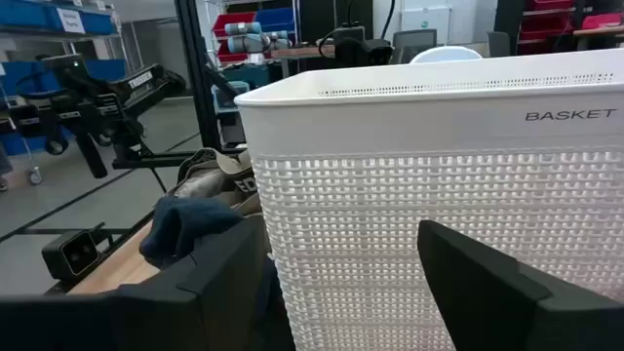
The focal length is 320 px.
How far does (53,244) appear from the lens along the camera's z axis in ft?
1.205

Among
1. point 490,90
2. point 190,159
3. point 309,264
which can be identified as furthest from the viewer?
point 190,159

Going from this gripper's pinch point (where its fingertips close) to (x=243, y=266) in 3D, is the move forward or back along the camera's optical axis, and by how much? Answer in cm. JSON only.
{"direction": "back", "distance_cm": 2.6}

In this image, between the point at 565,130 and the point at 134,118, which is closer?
the point at 565,130

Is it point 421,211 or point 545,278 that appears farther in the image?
point 421,211

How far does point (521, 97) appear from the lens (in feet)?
0.389

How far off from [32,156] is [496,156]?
440.1 centimetres

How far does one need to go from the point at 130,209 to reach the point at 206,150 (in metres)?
2.216

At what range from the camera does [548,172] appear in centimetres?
13.1

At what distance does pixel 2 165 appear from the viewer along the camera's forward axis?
3.015m

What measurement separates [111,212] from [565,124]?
2761 millimetres

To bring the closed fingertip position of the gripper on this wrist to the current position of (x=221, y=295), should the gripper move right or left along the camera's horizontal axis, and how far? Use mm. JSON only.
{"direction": "left", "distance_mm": 31}

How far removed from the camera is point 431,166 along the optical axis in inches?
5.33

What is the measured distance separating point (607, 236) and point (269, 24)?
4819 millimetres

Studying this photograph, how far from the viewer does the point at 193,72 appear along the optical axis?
714 mm

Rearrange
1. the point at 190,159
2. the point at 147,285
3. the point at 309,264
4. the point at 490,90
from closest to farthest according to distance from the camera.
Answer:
1. the point at 147,285
2. the point at 490,90
3. the point at 309,264
4. the point at 190,159

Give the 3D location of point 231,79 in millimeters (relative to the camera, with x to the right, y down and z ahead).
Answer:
(-652, -779, 2515)

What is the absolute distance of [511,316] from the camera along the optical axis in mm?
65

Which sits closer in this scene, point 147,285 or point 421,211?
point 147,285

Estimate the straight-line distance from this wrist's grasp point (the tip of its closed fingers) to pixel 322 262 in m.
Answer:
0.061

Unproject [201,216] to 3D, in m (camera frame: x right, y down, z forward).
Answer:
(-0.106, 0.038, 0.300)

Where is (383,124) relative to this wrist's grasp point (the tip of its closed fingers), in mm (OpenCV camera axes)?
(18, -40, 21)

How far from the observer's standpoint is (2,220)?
2355 mm

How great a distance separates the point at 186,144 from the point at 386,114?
4.300 meters

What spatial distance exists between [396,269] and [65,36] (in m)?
4.817

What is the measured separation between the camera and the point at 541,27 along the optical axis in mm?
3702

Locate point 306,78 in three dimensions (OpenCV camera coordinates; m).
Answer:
(-0.008, -0.111, 0.355)
